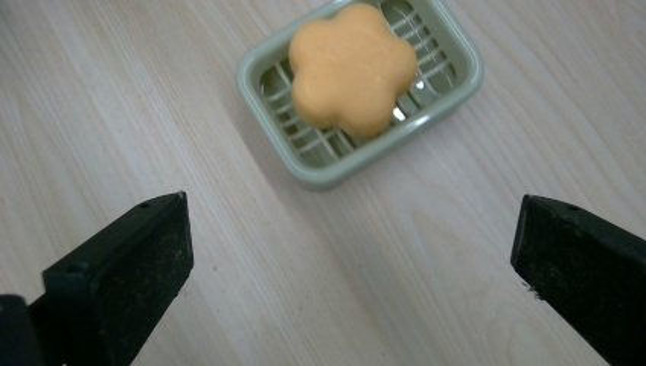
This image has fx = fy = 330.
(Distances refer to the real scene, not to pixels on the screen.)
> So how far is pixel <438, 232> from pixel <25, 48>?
roughly 289 mm
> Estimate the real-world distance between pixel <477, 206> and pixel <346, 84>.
roughly 111 mm
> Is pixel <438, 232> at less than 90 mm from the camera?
nope
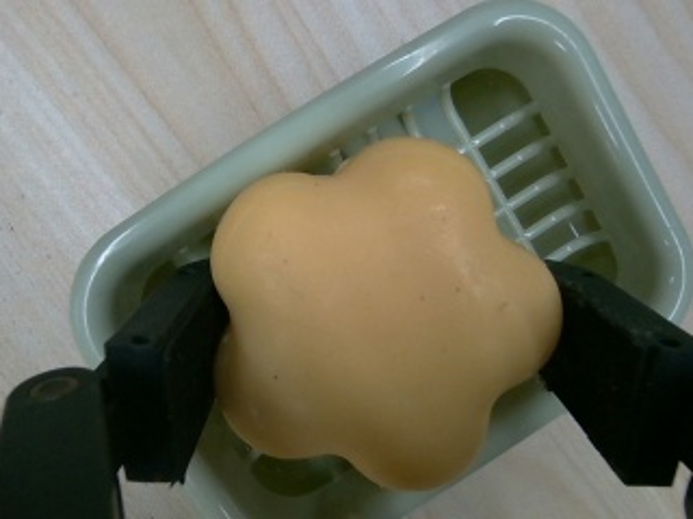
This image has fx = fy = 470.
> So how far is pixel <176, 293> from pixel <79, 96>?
roughly 72 mm
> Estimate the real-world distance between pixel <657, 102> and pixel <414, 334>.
roughly 115 mm
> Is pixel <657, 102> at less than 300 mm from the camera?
yep
